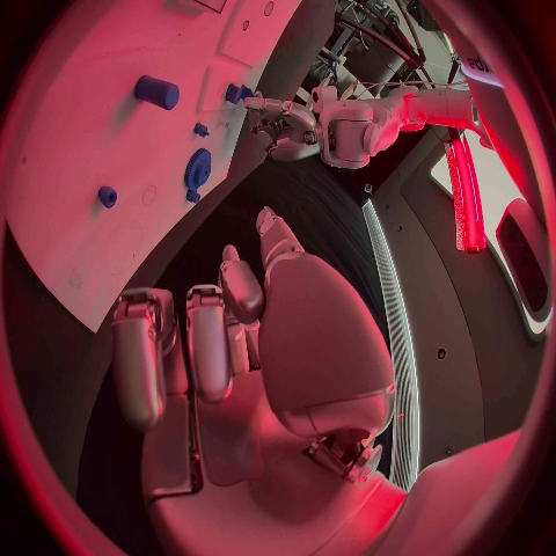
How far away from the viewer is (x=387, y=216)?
6.237 ft

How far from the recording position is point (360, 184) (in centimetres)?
228.5

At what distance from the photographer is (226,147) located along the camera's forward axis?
0.29 metres

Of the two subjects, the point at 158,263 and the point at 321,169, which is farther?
the point at 321,169

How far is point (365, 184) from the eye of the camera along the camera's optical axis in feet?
7.44

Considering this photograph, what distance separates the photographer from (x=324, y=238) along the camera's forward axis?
1276mm

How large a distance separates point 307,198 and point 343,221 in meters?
0.60

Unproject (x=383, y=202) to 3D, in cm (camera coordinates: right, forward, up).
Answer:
(178.4, 203.6, 97.0)

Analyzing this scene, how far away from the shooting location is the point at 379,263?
1820 millimetres

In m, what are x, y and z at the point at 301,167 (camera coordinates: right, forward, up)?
(0.331, 1.633, 1.024)

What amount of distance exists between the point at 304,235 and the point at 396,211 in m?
1.73

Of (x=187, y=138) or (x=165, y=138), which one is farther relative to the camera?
(x=187, y=138)

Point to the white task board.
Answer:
(82, 174)

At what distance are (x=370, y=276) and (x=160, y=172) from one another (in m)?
1.87

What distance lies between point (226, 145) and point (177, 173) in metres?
0.15

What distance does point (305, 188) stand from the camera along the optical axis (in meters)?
1.44

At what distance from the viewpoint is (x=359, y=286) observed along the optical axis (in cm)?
131.0

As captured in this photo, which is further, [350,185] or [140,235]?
[350,185]
